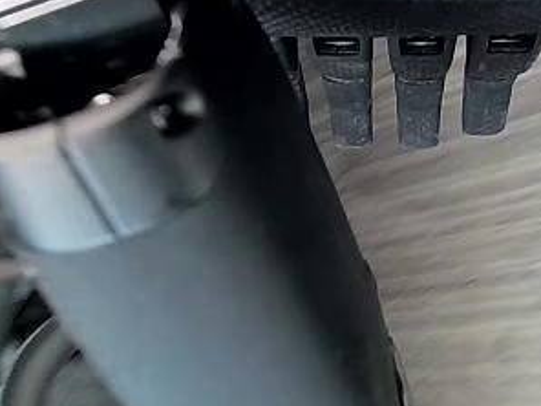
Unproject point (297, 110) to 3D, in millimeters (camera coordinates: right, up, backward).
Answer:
(3, 11, -63)

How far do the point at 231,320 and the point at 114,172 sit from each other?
1.9 cm

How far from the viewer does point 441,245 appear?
728 mm

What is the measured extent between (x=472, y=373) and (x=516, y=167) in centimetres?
27.9

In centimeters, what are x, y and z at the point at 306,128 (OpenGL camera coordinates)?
(0.4, 0.9, -6.4)

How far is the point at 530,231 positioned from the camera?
642mm

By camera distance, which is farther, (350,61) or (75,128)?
(350,61)

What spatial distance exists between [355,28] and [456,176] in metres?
0.667

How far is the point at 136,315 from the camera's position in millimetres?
56

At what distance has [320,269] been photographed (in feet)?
0.201

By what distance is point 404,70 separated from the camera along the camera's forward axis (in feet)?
0.452

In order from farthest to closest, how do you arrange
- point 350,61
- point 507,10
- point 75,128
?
1. point 350,61
2. point 507,10
3. point 75,128

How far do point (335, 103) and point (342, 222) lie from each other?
0.308 ft

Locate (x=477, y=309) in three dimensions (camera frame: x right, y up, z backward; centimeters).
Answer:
(26.9, -14.2, -68.9)

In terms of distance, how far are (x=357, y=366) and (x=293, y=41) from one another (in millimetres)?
73

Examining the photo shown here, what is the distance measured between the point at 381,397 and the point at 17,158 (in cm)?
5.0

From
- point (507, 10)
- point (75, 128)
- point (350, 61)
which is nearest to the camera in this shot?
point (75, 128)

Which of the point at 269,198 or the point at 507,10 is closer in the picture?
the point at 269,198

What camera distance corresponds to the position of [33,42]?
0.056m

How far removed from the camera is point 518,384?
2.130ft

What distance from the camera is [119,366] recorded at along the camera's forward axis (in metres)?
0.061

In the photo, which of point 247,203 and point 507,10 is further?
point 507,10

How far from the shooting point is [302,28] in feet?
0.300
